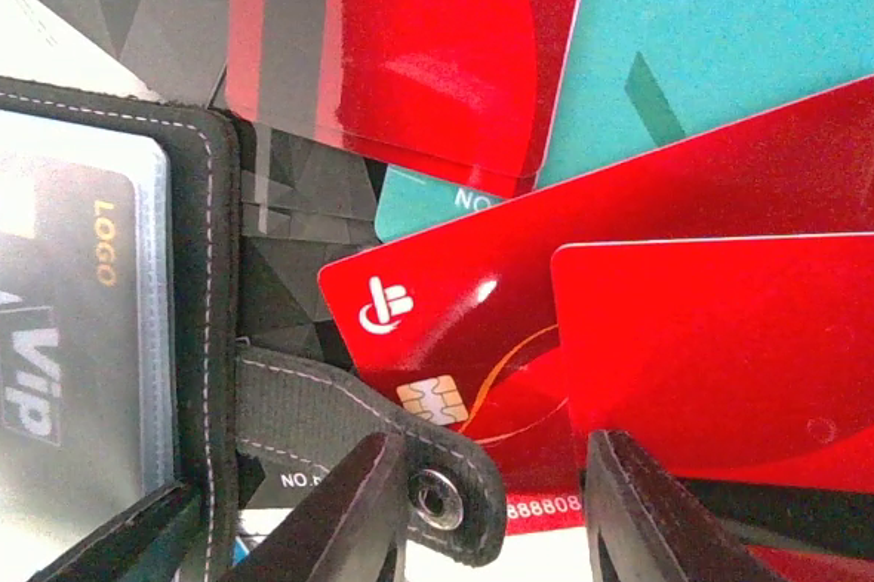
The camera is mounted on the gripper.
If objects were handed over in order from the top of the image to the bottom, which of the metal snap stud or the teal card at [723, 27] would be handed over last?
the metal snap stud
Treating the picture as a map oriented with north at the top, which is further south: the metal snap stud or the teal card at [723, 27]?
the metal snap stud
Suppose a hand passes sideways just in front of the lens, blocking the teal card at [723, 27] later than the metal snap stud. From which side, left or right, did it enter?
left
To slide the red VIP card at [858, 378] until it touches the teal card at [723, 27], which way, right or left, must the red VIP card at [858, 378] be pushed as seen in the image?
left
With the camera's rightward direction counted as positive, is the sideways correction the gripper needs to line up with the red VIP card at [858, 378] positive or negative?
positive
